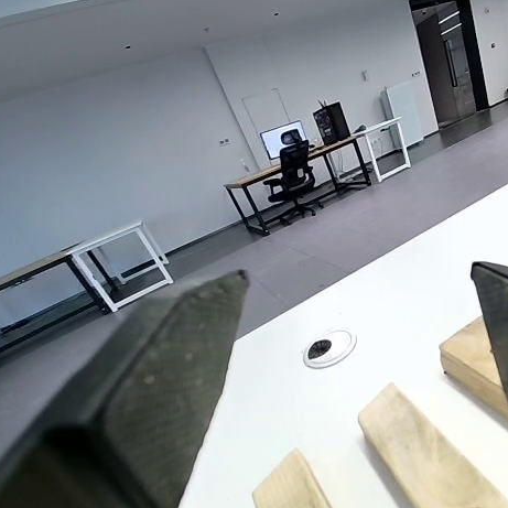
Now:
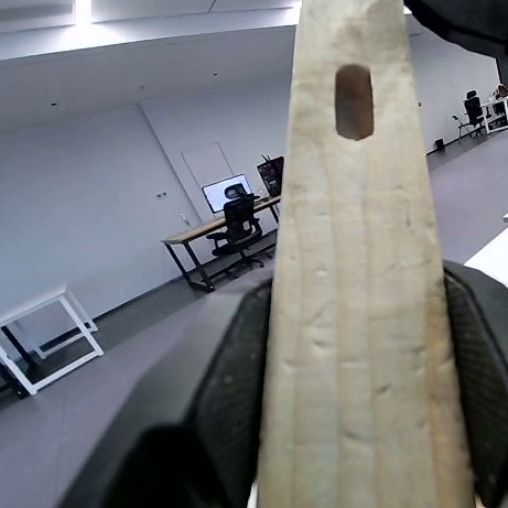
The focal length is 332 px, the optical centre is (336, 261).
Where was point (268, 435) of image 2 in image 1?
out of view
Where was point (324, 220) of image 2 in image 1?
moved
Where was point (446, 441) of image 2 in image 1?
out of view
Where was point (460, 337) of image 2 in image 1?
on the gripper
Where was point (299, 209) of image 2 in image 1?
moved
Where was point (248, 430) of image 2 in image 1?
on the gripper
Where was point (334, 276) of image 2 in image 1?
moved
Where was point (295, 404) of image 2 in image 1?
out of view
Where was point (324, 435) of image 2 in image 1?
out of view
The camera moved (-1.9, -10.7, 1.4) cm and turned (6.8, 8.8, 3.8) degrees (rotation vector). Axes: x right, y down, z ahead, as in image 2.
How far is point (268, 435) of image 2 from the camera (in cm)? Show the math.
Match in image 1: out of view, so can't triangulate
Depth by eye ~ 6.7 cm
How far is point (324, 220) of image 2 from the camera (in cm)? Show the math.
Match in image 1: it moved, so can't triangulate
Depth by eye ~ 8.1 cm
